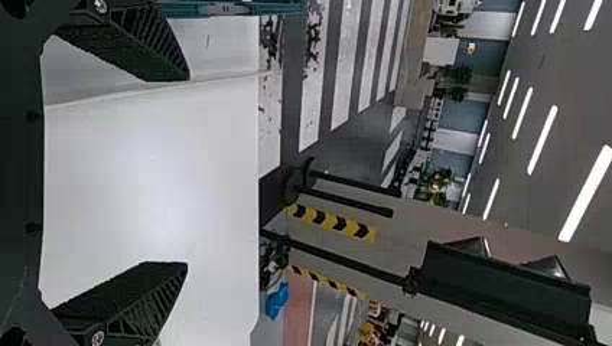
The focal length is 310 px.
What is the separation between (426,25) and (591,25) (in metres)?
3.020

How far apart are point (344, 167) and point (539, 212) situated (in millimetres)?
3118

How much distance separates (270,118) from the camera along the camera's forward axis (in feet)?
7.132

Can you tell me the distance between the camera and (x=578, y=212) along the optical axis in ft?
11.302

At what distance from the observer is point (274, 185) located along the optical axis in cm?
248.0

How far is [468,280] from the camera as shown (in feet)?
5.184

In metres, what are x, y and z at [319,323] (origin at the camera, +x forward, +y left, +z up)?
(5.106, -0.222, -2.498)

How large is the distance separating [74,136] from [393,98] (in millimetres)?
6384

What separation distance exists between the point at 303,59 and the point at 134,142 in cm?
216.0

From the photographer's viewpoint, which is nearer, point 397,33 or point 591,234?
point 591,234

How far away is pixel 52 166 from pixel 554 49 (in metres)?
8.090

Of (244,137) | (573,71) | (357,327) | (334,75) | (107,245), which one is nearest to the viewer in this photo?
(107,245)

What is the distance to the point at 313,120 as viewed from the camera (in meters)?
2.881

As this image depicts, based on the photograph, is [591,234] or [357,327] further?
[357,327]

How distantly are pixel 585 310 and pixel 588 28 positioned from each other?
17.155 ft

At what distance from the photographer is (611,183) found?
300.5cm

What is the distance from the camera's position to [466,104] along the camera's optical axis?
13935 mm

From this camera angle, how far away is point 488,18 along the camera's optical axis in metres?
12.820

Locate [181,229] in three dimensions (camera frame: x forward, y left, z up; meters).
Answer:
(0.529, 0.212, -0.099)

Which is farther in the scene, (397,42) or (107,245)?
(397,42)

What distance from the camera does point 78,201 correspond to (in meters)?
0.361

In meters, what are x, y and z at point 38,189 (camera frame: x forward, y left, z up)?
(0.125, 0.108, -0.007)

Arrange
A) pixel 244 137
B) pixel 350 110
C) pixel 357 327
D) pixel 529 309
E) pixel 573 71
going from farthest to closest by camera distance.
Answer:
pixel 357 327, pixel 573 71, pixel 350 110, pixel 529 309, pixel 244 137
